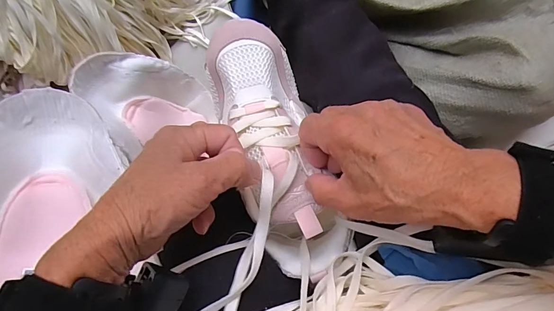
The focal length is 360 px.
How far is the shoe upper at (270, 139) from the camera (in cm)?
29.0
